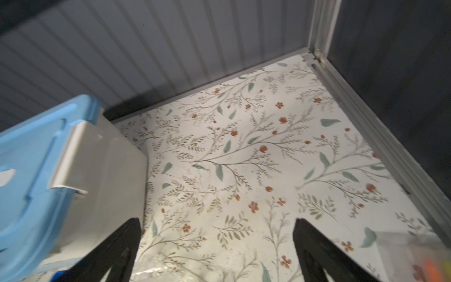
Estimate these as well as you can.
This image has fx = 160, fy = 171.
The separation between the fingertips and the bin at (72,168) measures 20 cm.
